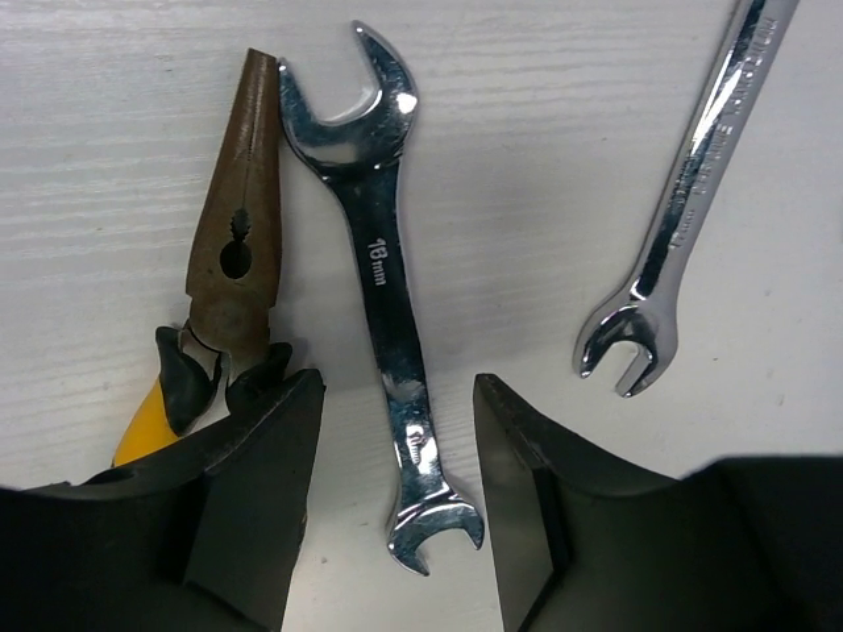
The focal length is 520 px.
The TCP must translate sideways to align with the silver wrench at (383, 291), by 3 mm left.
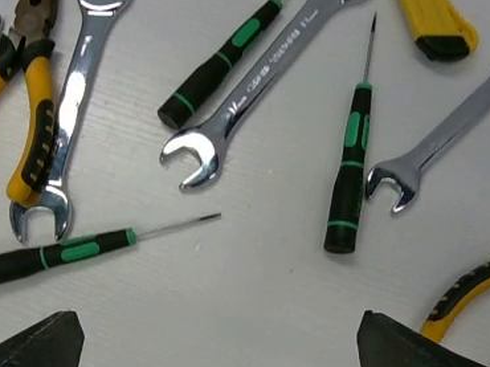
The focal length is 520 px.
The TCP must translate sideways to align with the green-banded screwdriver at (76, 253), by 76 mm left.
